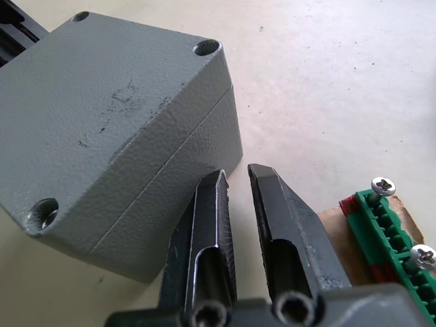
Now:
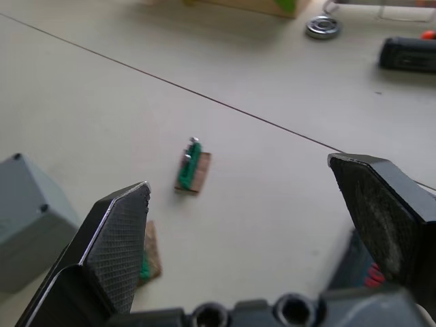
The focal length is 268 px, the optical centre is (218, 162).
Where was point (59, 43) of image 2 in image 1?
out of view
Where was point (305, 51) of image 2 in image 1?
out of view
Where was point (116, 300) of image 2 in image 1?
on the gripper
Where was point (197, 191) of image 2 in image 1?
out of view
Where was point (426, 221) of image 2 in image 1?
on the gripper
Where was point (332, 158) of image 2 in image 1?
on the gripper
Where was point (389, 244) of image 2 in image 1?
on the gripper
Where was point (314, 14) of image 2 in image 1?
out of view
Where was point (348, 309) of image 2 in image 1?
on the gripper
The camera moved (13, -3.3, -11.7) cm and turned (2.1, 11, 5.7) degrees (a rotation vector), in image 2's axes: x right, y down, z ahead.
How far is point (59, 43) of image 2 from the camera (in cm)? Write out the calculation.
Same point in image 1: out of view, so can't triangulate
Estimated depth ≈ 39.0 cm
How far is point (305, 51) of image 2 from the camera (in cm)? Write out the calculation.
Same point in image 1: out of view, so can't triangulate
Estimated depth ≈ 34.6 cm
